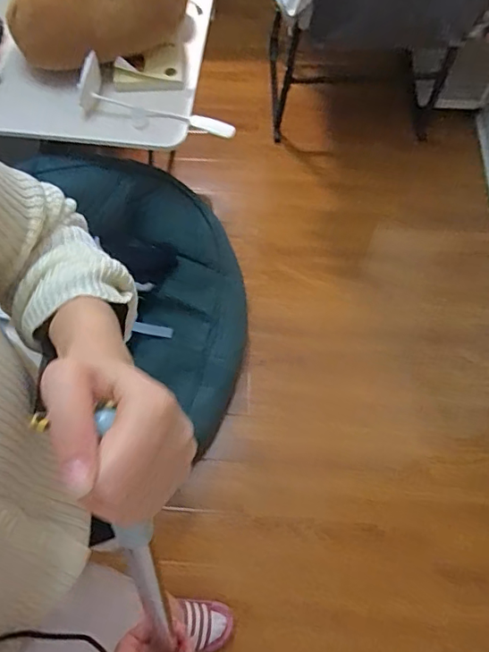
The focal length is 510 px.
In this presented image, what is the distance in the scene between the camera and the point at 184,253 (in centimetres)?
137.5

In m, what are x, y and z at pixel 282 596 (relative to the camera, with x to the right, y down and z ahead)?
(0.089, 0.652, 1.221)

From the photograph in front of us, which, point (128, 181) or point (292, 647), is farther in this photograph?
point (128, 181)

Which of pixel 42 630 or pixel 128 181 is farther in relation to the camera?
pixel 128 181

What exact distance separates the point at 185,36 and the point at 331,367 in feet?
3.18

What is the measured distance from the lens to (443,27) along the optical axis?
1.29 meters

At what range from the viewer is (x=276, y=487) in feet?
4.41

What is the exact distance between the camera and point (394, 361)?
1564 millimetres

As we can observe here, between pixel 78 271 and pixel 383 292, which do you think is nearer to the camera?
pixel 78 271

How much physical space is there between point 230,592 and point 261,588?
0.08 m

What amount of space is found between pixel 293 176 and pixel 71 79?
873 mm

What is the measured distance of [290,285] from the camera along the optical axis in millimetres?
1631

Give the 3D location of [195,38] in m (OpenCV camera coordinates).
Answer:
(-0.131, -0.732, 1.306)

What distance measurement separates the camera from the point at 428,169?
189.3 centimetres

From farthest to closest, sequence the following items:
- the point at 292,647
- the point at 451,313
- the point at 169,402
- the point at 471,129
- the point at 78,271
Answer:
the point at 471,129 > the point at 451,313 > the point at 292,647 > the point at 78,271 > the point at 169,402

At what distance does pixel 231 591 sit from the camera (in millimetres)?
1221

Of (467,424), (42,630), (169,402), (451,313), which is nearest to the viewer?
(169,402)

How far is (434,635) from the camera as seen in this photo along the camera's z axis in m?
1.23

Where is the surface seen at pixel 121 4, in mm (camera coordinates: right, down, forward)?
(-280, -719, 1129)

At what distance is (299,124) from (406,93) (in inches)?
15.20

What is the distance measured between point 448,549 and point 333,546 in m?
0.29

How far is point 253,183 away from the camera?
182.6 cm
